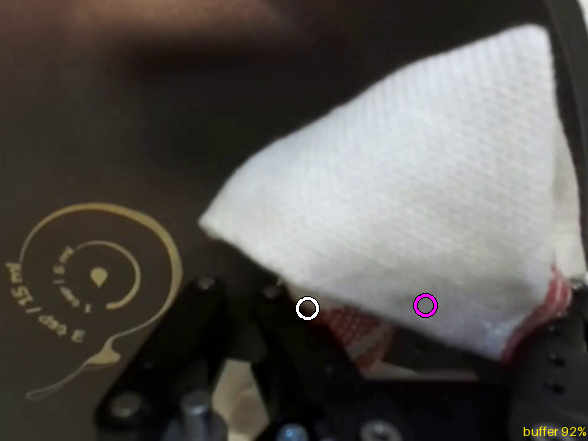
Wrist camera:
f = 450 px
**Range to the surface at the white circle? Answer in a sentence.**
That's 4.8 in.

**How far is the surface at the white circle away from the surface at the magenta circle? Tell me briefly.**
Roughly 1.2 in.

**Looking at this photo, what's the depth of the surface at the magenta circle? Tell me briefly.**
4.6 in from the camera.

